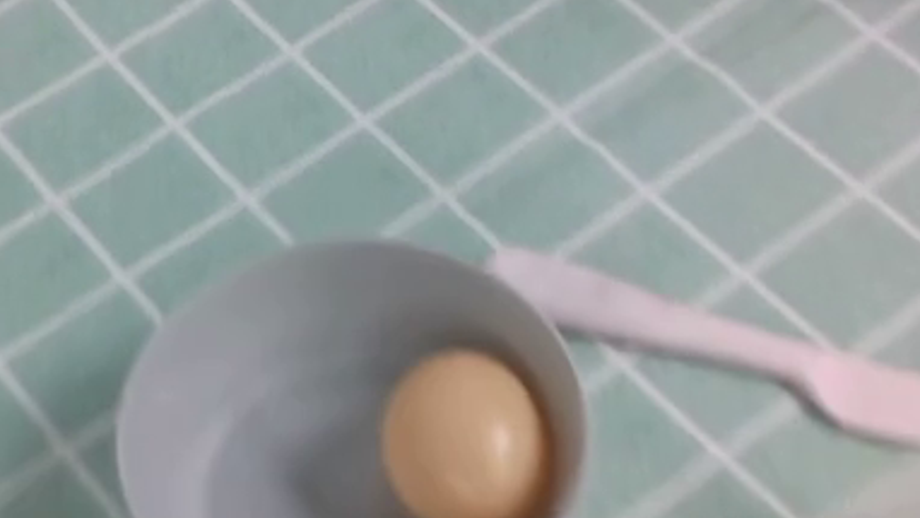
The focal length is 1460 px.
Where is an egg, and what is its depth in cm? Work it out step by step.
Pixel: (466, 439)
Opposite edges: (381, 445), (545, 445)
Span in the image = 545 - 381 = 164 px
True span ≈ 4.5 cm
Depth = focal length · true span / span in the image = 1460 · 4.5 / 164 = 40.1 cm
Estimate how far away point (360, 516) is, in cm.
41.9
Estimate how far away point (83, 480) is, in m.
0.441
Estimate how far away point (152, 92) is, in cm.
52.2
